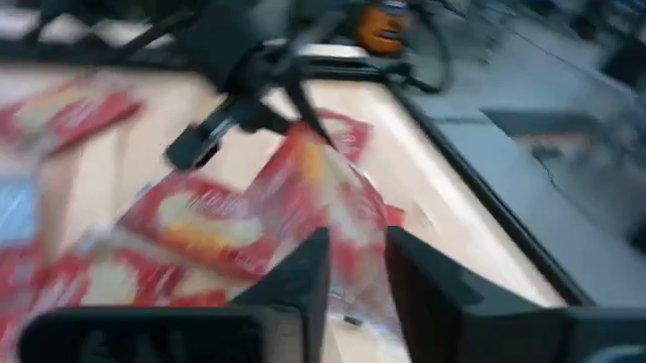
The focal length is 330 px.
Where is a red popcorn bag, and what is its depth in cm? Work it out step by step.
Location: (189, 215)
Endpoints: (143, 193), (274, 252)
Apparent span = sqrt((274 - 143)^2 + (252 - 193)^2) = 144 px
Real span ≈ 15.9 cm
Depth = focal length * real span / apparent span = 330 * 15.9 / 144 = 36.4 cm
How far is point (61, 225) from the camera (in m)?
0.323
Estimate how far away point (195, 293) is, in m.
0.289
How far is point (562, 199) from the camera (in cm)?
203.8
